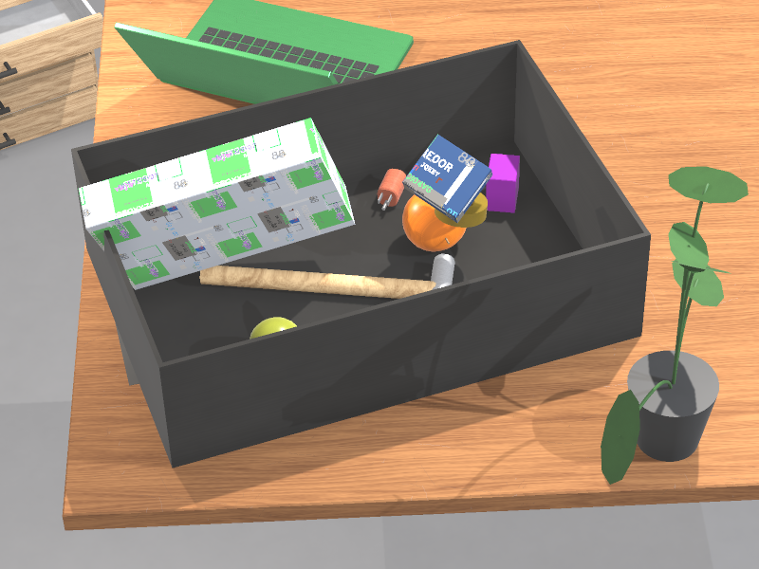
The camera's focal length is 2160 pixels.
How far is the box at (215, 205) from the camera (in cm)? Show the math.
Real size ≈ 30.1 cm
Edges: (97, 242), (336, 169)
Size in the image = sqrt((336 - 97)^2 + (242 - 169)^2) = 250 px
Distance from the camera = focal length * real size / size in the image = 2160 * 30.1 / 250 = 260.1 cm
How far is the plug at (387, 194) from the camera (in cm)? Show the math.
Real size ≈ 6.0 cm
Edges: (381, 209), (399, 169)
Size in the image = sqrt((399 - 381)^2 + (209 - 169)^2) = 44 px
Distance from the camera = focal length * real size / size in the image = 2160 * 6.0 / 44 = 294.5 cm
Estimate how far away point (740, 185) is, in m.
2.29
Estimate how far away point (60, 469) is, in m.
3.67
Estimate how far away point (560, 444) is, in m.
2.53
